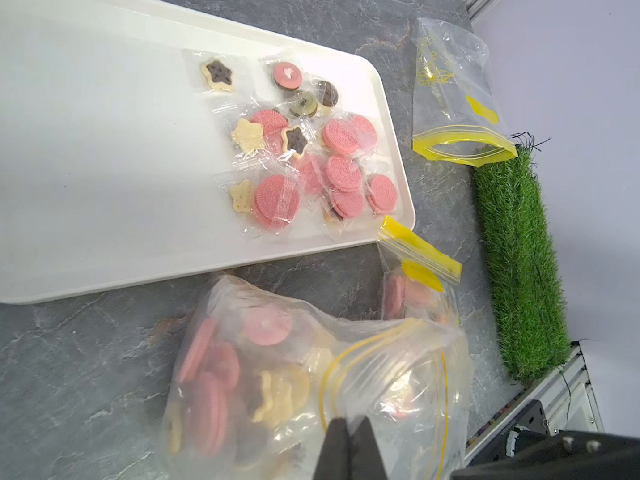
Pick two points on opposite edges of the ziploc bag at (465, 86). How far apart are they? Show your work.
Physical size ≈ 20.5 cm
Opposite edges: (464, 163), (466, 30)
Apparent size = √((466 − 464)² + (163 − 30)²) = 133 px
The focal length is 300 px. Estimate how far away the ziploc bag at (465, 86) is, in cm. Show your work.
Depth = focal length × physical size / apparent size = 300 × 20.5 / 133 = 46.2 cm
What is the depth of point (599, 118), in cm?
54.2
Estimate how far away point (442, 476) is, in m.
0.143
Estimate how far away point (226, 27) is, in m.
0.296
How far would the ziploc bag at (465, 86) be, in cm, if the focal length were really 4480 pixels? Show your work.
Depth = focal length × physical size / apparent size = 4480 × 20.5 / 133 = 690.5 cm
